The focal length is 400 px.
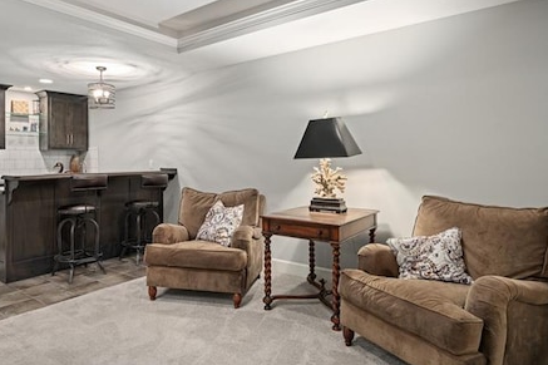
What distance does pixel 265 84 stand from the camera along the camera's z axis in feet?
14.9

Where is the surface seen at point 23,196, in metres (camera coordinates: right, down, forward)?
(-2.68, 0.15, 4.01)

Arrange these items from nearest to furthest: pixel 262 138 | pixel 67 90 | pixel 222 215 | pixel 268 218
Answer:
pixel 268 218 < pixel 222 215 < pixel 262 138 < pixel 67 90

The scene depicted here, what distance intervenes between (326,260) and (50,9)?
11.2ft

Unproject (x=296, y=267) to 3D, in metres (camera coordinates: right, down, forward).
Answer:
(0.23, 0.92, 4.40)

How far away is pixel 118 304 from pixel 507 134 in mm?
3442

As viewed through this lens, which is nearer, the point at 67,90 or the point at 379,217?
the point at 379,217

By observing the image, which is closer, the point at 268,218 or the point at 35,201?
the point at 268,218

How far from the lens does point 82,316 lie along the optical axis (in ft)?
10.1

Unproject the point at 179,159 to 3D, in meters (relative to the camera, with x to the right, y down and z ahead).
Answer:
(-1.33, -0.32, 5.44)

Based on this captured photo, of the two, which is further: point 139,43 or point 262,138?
point 262,138

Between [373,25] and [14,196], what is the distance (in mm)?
3946

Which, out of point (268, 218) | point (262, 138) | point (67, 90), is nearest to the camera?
point (268, 218)

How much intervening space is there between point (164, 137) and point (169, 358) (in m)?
3.73

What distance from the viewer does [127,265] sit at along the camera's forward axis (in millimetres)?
4650

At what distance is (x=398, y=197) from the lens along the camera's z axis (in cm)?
376

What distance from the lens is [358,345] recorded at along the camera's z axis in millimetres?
2769

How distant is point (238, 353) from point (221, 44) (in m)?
2.85

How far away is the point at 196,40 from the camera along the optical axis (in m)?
4.01

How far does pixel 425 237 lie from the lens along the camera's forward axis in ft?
9.36

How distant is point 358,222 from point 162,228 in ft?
5.82

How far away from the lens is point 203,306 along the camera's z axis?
3.35m

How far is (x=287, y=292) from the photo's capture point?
3.80 m
